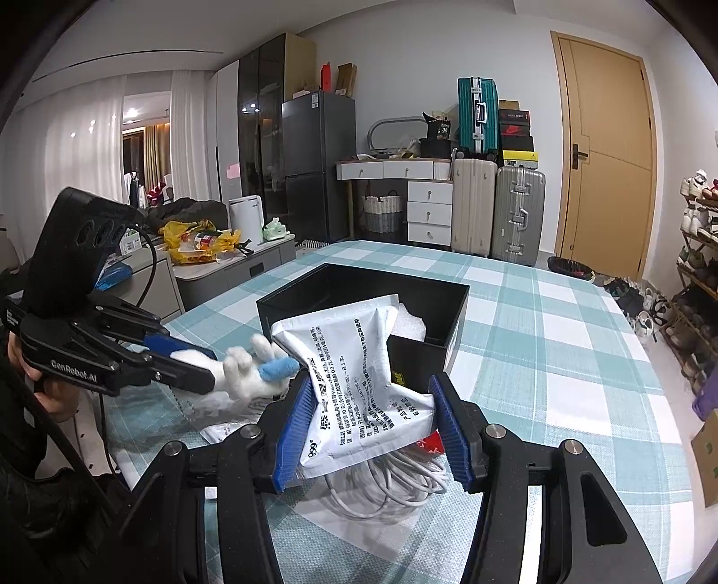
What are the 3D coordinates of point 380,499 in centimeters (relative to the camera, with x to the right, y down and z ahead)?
(0.5, 12.2, 15.0)

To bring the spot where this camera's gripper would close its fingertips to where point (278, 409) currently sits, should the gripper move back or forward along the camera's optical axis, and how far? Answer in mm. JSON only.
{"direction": "back", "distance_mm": 39}

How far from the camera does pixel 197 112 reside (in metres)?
2.267

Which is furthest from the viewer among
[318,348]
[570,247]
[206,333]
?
[570,247]

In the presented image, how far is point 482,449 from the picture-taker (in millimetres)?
72

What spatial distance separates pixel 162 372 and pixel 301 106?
2601 mm

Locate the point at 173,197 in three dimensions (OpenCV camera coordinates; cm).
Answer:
(-263.1, -149.7, 270.8)

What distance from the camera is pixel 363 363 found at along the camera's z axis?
120 mm

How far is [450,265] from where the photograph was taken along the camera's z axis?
0.548 meters

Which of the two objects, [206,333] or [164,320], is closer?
[206,333]

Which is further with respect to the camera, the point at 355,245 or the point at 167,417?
the point at 355,245

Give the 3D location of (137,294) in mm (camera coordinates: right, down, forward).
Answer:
(-664, -49, 566)

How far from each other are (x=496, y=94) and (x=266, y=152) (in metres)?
2.272

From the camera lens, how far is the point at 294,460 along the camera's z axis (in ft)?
0.264

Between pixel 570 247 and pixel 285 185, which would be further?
pixel 285 185

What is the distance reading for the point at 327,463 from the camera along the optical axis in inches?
3.74

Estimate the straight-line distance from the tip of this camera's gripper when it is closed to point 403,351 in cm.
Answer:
6.6

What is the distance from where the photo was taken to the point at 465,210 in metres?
1.771

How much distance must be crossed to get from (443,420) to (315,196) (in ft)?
8.141

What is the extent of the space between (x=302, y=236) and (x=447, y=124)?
166.3cm

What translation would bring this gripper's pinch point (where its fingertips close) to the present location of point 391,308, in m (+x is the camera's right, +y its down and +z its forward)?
(0.008, -0.038, 0.004)

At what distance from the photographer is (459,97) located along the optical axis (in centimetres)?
142.7

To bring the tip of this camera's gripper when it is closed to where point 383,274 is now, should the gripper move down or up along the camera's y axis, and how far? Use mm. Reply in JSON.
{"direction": "up", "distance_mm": 77}

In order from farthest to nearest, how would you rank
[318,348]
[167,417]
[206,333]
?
1. [206,333]
2. [167,417]
3. [318,348]

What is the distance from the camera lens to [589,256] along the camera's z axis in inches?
70.25

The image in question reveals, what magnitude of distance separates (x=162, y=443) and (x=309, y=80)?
3.171 m

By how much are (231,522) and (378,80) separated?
113.44 inches
